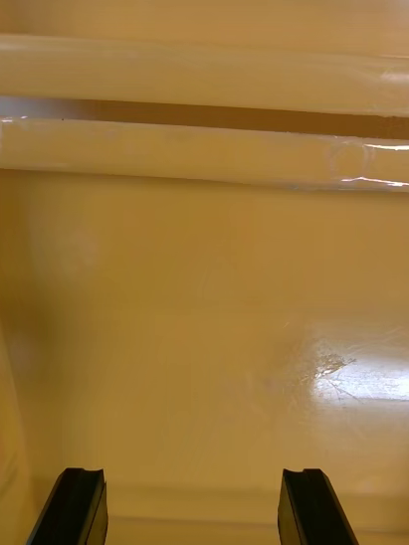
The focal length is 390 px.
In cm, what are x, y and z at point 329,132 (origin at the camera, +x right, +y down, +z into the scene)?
(3.7, -4.1, 11.8)

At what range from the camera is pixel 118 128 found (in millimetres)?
114

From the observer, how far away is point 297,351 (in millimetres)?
226

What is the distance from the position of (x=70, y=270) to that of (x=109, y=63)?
119mm

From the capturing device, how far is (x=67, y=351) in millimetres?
225

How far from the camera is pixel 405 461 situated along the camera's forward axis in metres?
0.263

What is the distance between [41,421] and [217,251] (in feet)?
0.531

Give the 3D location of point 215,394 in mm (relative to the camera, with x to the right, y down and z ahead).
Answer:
(7, 75, 238)

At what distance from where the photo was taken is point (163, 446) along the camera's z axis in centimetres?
25.6

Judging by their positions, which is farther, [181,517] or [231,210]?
[181,517]

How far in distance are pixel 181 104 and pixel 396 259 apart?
14.2cm

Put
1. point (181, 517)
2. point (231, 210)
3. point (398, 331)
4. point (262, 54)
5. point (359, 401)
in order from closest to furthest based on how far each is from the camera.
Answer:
point (262, 54) < point (231, 210) < point (398, 331) < point (359, 401) < point (181, 517)

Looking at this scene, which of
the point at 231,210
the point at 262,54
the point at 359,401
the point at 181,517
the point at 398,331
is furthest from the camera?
the point at 181,517

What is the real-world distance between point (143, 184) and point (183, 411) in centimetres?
14.2

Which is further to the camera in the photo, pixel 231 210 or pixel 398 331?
pixel 398 331

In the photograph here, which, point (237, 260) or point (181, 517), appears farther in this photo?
point (181, 517)

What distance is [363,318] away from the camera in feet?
0.712

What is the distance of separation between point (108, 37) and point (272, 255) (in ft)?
0.395

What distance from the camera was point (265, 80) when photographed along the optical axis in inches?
4.33

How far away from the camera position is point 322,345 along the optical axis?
0.224 m

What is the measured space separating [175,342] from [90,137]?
5.30 inches

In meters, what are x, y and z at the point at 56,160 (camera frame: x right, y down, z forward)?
(-0.044, -0.033, 0.117)

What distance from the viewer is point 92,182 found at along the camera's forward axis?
18.6 centimetres
